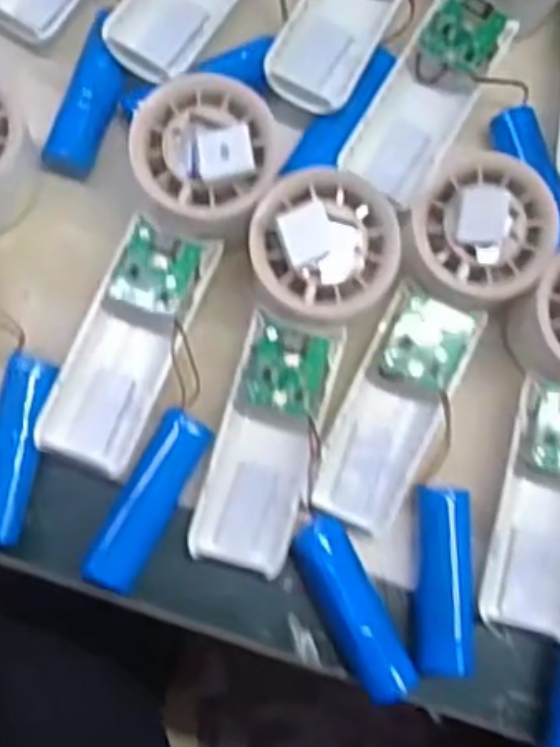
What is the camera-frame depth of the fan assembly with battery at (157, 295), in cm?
36.3
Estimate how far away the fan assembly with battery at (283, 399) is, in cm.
36.1
